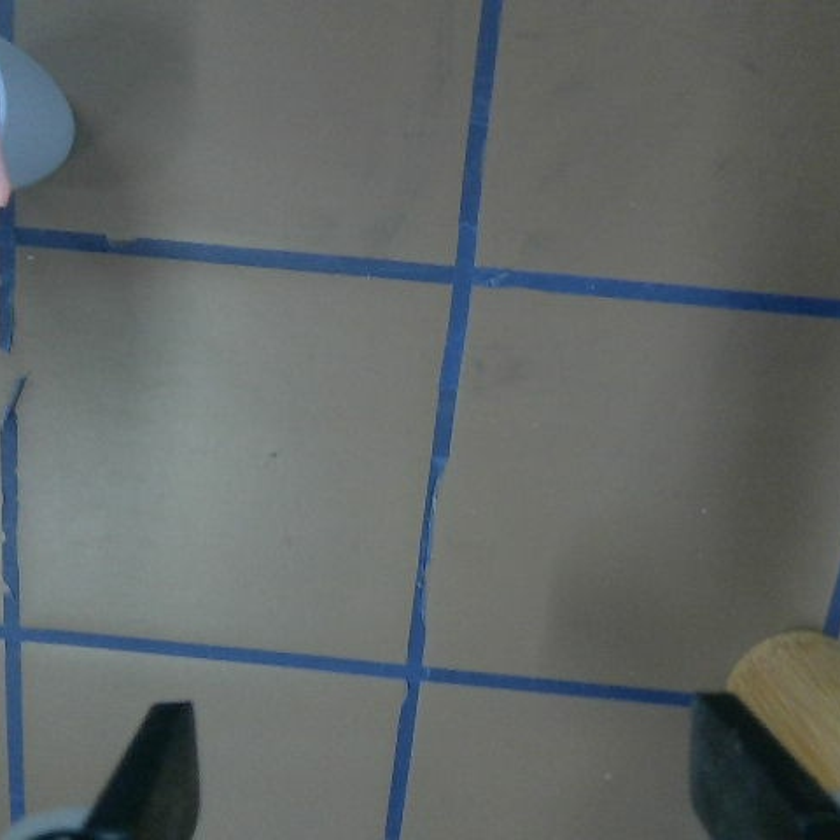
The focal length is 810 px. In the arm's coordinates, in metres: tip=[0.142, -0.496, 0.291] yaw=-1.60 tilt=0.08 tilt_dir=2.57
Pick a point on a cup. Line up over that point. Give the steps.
Cup: at (39, 126)
Where the gripper would land: (422, 427)
Gap right in the picture ≈ -0.170 m
Gap up in the picture ≈ 0.153 m
Picture right, in the arm's axes = (cos(yaw), sin(yaw)) = (cos(-1.60), sin(-1.60)) = (-0.029, -1.000)
Picture up, in the arm's axes = (-sin(yaw), cos(yaw)) = (1.000, -0.029)
Move = gap right × picture right + gap up × picture up = -0.170 × (-0.029, -1.000) + 0.153 × (1.000, -0.029) = (0.158, 0.166) m
Target = tip + move = (0.142, -0.496) + (0.158, 0.166) = (0.300, -0.330) m
Distance to move = √(0.158² + 0.166²) = 0.229 m
Lined up already (within 0.02 m)? 0.229 ≥ 0.02, so no
